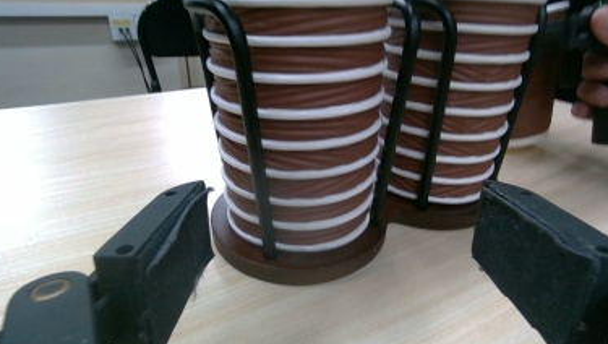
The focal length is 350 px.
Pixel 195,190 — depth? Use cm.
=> 9.3 cm
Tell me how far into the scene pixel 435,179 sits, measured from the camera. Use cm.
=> 21.4 cm
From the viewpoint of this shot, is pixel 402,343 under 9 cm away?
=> no
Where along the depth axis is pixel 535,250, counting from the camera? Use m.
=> 0.075 m
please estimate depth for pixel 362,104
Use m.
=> 0.154 m
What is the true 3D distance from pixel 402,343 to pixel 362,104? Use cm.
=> 10.5 cm
